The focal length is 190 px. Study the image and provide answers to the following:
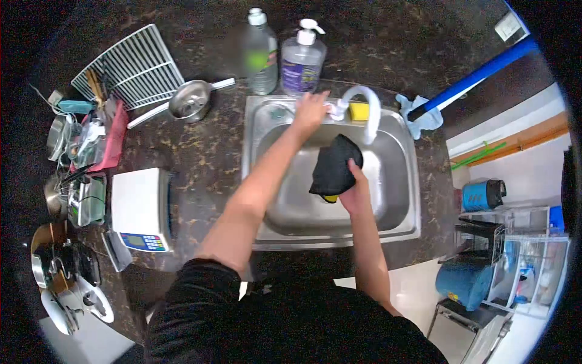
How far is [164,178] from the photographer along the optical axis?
1.334 feet

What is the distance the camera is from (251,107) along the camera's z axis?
486mm

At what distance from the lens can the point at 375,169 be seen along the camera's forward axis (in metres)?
0.64

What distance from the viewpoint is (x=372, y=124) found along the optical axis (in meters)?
0.27

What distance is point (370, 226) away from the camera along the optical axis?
35.3 cm

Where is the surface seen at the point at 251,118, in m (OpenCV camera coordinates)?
(-0.115, -0.208, 0.483)

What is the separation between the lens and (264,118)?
492mm

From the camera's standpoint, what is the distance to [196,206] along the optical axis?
17.69 inches

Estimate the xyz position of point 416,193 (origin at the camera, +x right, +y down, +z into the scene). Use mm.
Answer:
(396, 3, 499)

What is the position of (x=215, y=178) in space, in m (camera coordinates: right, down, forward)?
(-0.205, -0.038, 0.462)

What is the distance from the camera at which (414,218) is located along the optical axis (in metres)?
0.49

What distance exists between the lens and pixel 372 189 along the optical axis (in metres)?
0.66
